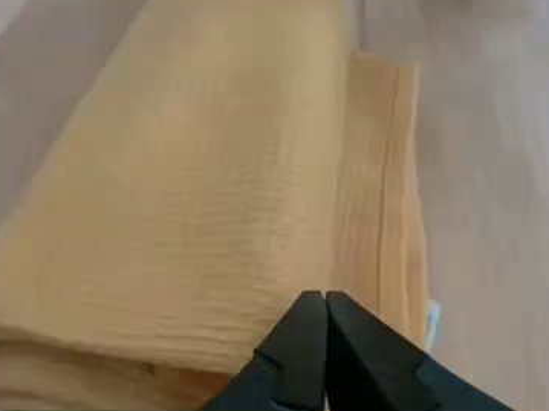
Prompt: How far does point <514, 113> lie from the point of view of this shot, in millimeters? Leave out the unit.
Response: 328

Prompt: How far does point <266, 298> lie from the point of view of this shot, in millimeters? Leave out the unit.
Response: 119

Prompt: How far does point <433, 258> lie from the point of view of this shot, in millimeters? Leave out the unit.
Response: 232

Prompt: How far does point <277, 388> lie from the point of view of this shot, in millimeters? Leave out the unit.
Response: 62

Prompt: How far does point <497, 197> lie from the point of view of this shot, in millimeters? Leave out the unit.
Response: 273

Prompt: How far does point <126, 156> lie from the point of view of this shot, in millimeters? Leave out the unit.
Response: 153

